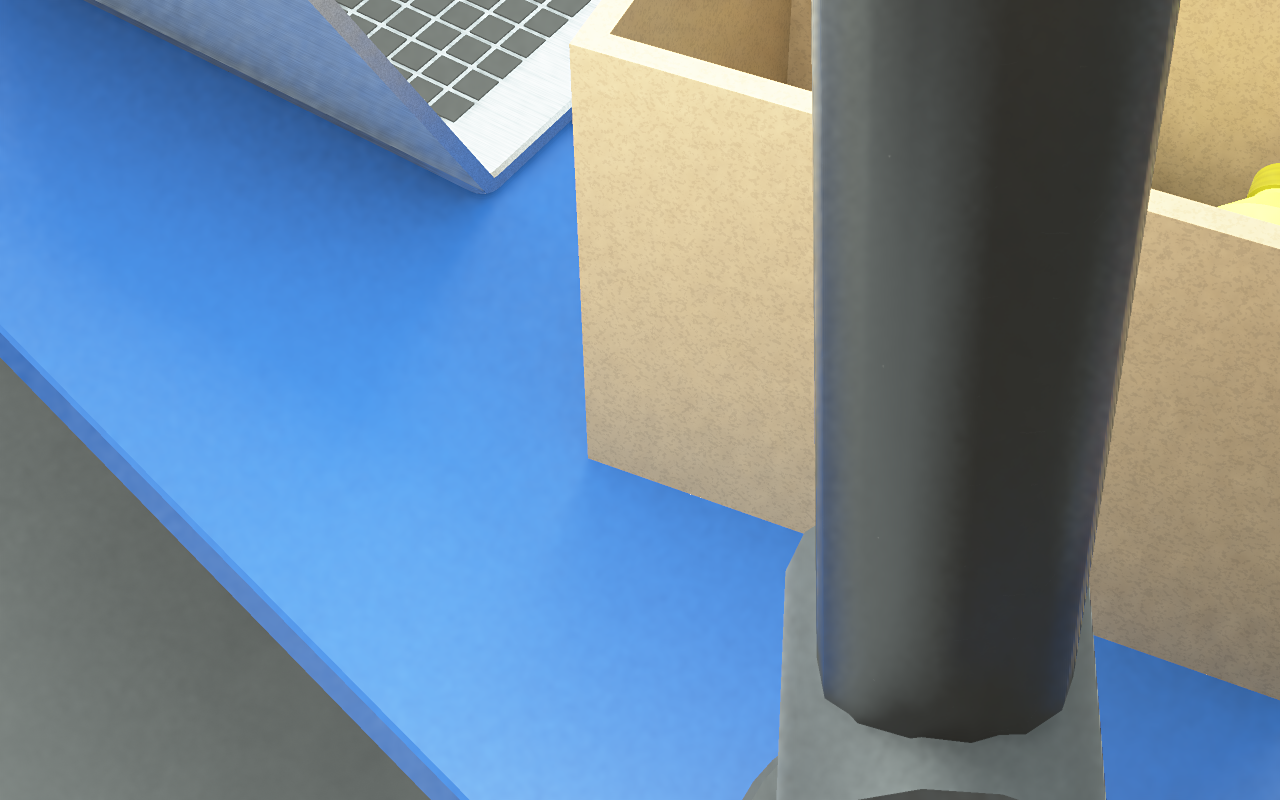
The spot at (230, 722) or the spot at (810, 426), which one's closer?
Options: the spot at (230, 722) | the spot at (810, 426)
=> the spot at (810, 426)
Distance of the spot at (460, 211) from the lens?
Options: 62 in | 38 in
=> 38 in
What is the distance between the camera and the spot at (1141, 405)?
Options: 28 in | 16 in | 9 in | 48 in
=> 28 in
Estimate how far from the lens the spot at (752, 350) is.
Options: 30 in | 21 in
=> 30 in
Distance between the spot at (1141, 405) and the spot at (702, 51) please
Options: 38 in | 9 in | 18 in
=> 9 in
